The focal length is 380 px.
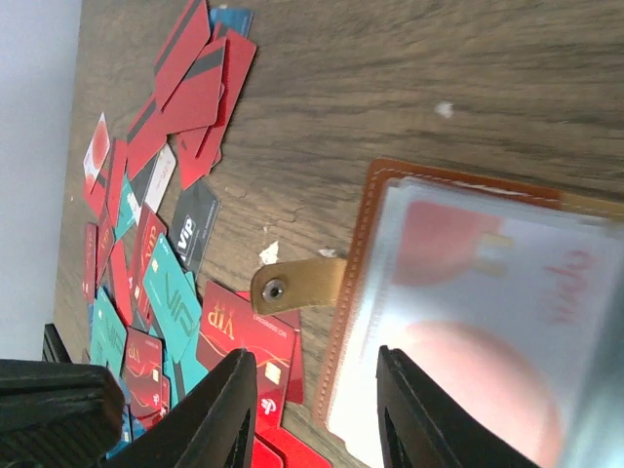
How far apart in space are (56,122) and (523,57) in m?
0.664

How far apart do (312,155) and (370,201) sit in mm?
58

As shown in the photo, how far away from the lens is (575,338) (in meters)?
0.092

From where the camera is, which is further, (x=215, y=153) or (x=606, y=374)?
(x=215, y=153)

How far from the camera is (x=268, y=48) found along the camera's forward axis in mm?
206

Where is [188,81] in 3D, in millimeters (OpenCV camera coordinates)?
(-85, -107, 266)

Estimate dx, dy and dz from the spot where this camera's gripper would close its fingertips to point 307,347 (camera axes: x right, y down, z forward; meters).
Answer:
(-0.003, 0.019, 0.083)

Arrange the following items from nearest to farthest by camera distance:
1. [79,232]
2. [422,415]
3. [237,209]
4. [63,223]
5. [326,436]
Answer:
[422,415] → [326,436] → [237,209] → [79,232] → [63,223]

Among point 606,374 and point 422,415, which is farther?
point 606,374

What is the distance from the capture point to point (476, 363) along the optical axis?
0.106 m

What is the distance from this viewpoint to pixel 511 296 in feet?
0.331

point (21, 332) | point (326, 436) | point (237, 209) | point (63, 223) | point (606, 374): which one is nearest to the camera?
point (606, 374)

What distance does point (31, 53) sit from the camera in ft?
1.778

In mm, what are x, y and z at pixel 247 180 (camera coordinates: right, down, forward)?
(-36, -30, 217)

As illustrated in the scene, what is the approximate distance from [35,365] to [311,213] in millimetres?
120

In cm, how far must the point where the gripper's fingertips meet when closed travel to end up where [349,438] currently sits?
5.2

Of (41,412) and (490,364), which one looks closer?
(41,412)

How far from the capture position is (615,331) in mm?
88

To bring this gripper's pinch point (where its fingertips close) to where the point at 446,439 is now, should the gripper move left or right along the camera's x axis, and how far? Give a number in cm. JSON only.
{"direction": "right", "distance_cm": 1.8}

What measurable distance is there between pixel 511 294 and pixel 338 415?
0.238 feet

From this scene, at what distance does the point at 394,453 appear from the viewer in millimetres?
82

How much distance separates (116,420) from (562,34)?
153mm

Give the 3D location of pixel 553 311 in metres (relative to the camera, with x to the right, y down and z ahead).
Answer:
(0.061, 0.020, 0.095)

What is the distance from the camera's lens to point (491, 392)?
103 millimetres

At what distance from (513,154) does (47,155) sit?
671mm

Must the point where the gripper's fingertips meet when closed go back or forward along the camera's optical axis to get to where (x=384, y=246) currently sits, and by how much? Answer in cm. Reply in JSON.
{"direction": "forward", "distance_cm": 2.9}

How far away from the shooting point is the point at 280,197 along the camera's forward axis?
0.642 ft
